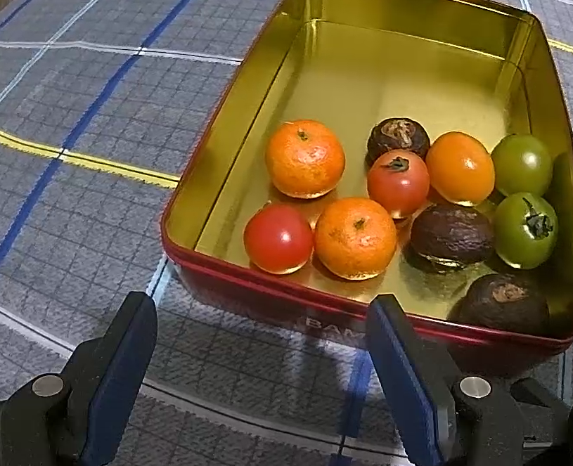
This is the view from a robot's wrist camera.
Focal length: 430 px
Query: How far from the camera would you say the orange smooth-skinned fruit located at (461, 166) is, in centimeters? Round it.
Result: The orange smooth-skinned fruit located at (461, 166) sits about 20 cm away.
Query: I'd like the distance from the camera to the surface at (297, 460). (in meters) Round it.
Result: That's 0.16 m.
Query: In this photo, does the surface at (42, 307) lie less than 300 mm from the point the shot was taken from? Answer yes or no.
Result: yes
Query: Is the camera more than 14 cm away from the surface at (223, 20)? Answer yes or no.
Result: yes
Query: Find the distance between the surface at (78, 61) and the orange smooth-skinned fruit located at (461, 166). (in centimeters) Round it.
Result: approx 29 cm
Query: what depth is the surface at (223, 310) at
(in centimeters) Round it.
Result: The depth is 20 cm.
